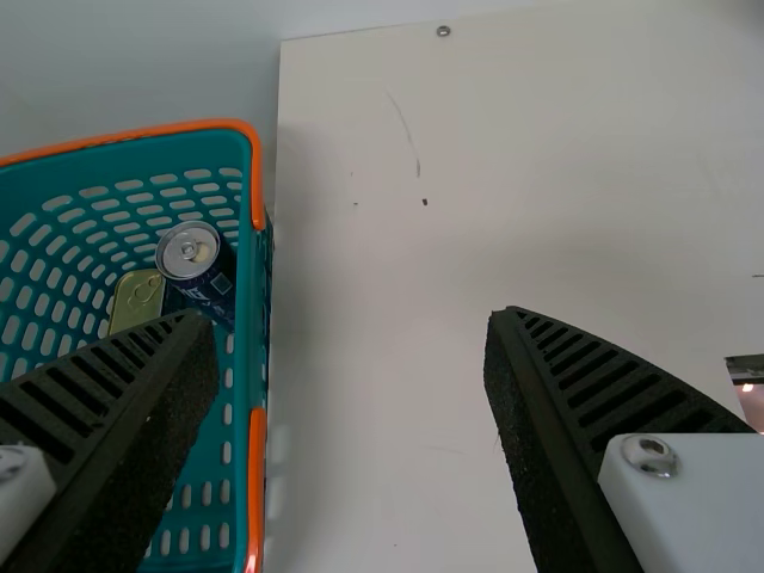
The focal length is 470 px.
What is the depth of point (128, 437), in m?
0.076
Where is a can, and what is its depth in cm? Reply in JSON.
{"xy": [195, 259], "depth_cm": 37.2}
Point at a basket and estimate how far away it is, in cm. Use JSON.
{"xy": [91, 203], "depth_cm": 44.7}
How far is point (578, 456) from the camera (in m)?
0.074
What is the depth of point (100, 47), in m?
0.480
